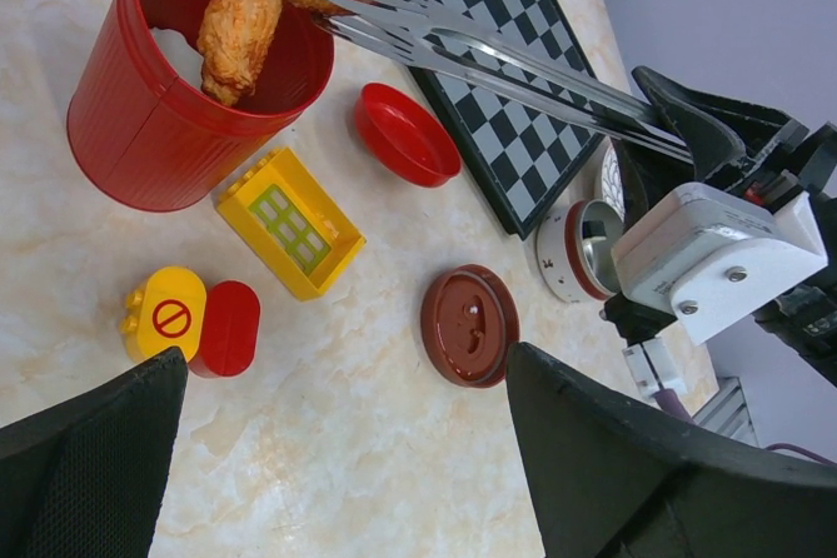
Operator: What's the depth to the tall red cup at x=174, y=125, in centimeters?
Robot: The tall red cup at x=174, y=125 lies at roughly 25.8 cm from the camera.
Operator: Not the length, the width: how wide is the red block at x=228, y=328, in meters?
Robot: The true width of the red block at x=228, y=328 is 0.035 m.
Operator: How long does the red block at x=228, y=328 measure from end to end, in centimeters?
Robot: The object referred to as the red block at x=228, y=328 is roughly 6.3 cm long.
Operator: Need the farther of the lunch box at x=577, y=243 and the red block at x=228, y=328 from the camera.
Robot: Checking the lunch box at x=577, y=243 against the red block at x=228, y=328, the farther from the camera turns out to be the lunch box.
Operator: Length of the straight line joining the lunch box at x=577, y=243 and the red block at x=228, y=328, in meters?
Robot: Measured point to point, the lunch box at x=577, y=243 and the red block at x=228, y=328 are 0.391 m apart.
